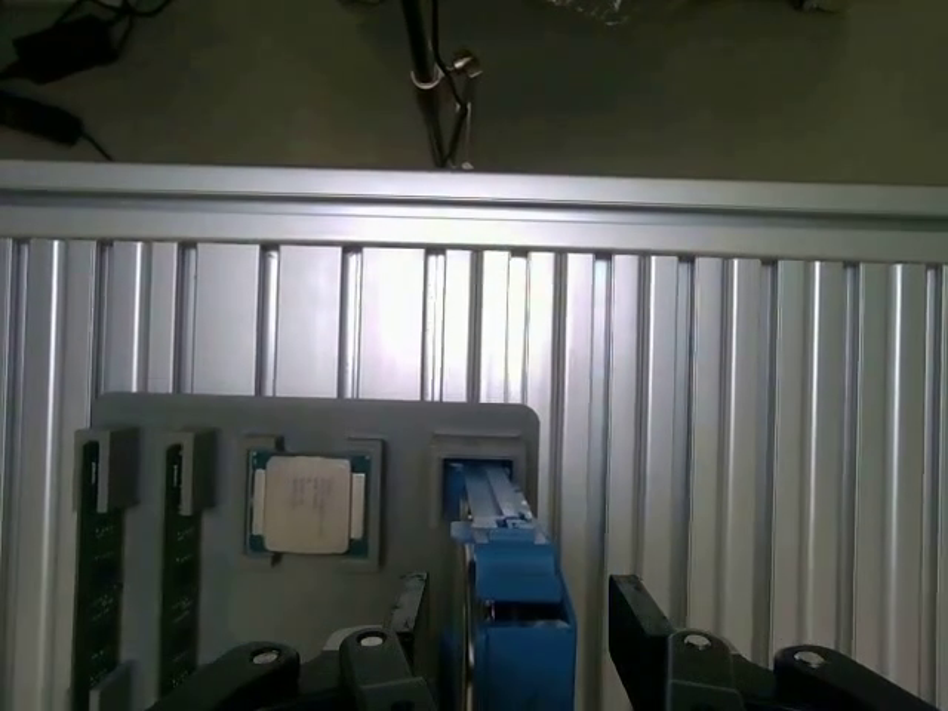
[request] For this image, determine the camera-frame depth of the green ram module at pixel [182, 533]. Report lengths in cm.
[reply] 24.7
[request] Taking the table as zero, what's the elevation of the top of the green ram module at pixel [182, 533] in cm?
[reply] 3.2
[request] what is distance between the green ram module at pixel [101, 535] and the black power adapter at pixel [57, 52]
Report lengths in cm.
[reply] 126.6
